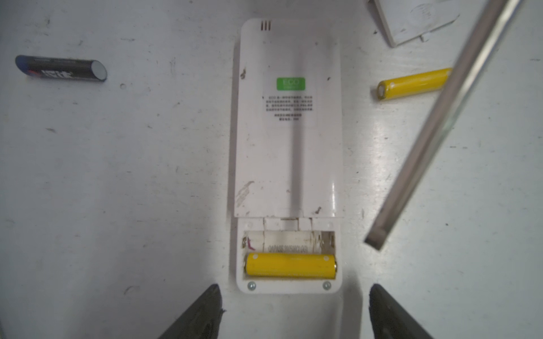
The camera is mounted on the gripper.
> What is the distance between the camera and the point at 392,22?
The point at 392,22 is at a depth of 11.8cm.
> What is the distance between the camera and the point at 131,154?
The point at 131,154 is at a depth of 11.1cm.
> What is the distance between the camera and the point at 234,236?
The point at 234,236 is at a depth of 10.8cm.
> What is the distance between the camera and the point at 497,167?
The point at 497,167 is at a depth of 11.3cm.
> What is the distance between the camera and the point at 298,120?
The point at 298,120 is at a depth of 10.3cm.
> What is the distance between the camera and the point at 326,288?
The point at 326,288 is at a depth of 9.5cm.
